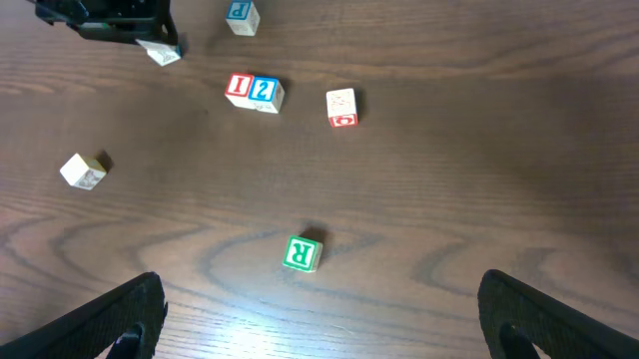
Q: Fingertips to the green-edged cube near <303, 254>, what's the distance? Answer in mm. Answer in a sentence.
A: From the end effector fingertips to the green-edged cube near <303, 254> it is 222 mm.
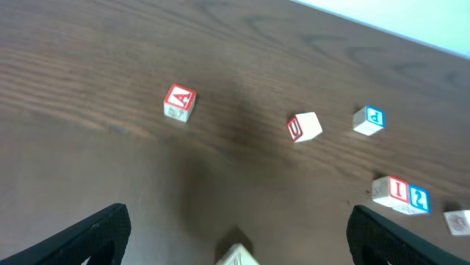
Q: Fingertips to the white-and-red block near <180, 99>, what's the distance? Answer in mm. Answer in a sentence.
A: From the end effector fingertips to the white-and-red block near <180, 99> it is 209 mm.
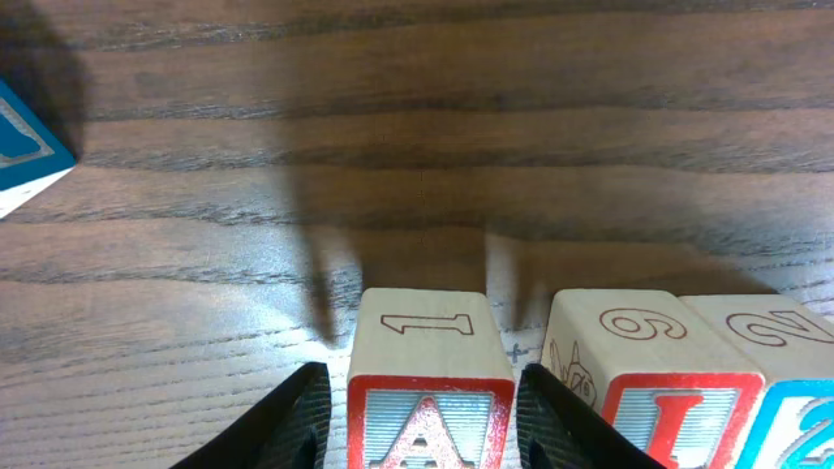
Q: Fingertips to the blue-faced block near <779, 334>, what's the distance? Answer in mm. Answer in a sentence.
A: From the end effector fingertips to the blue-faced block near <779, 334> it is 78 mm.
